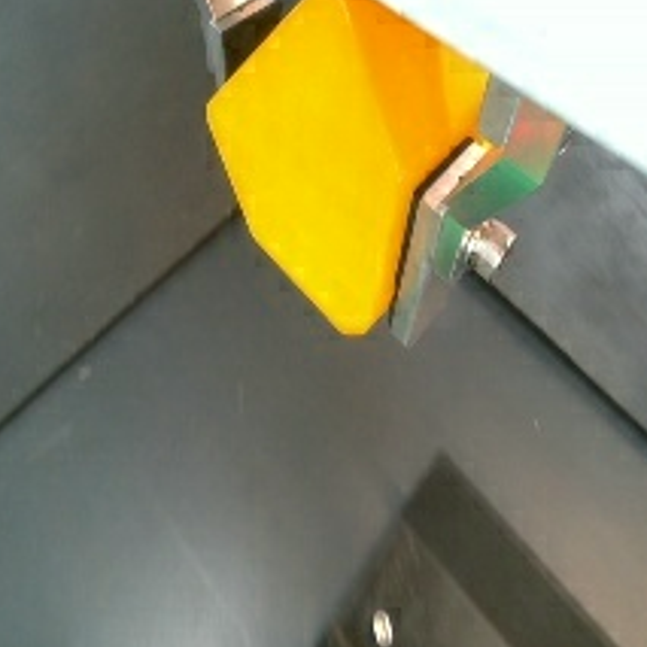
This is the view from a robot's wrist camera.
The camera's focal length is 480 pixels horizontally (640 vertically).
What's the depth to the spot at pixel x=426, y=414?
32.7 centimeters.
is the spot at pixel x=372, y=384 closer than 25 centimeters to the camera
No.
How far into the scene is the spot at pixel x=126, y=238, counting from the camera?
32.3 centimeters.
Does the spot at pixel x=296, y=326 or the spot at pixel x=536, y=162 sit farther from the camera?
The spot at pixel x=296, y=326.
